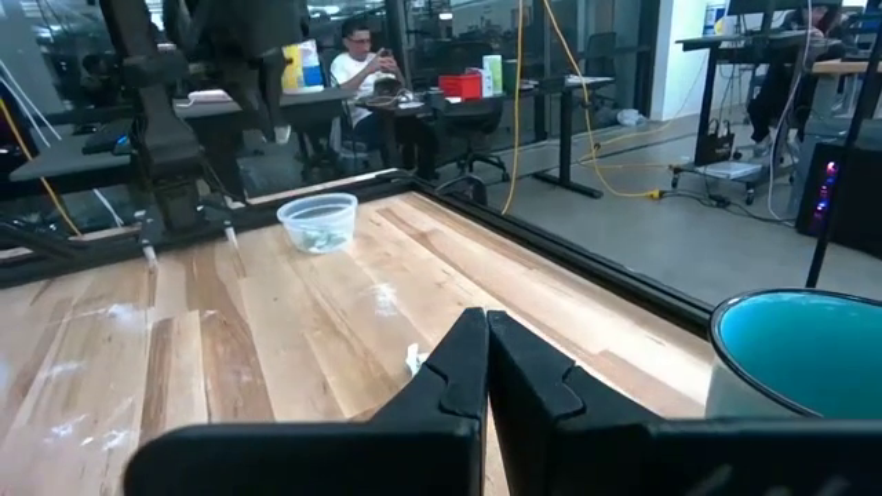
> How far is the teal mug displaced vertically from the end effector's aim, in the end effector frame in cm? Number only. Use signs: + is down.
6.7
> If you want to line up with the teal mug, is it a left or a right move?
right
> Give the depth of the teal mug relative to the camera. Answer in cm. Number only.
22.7
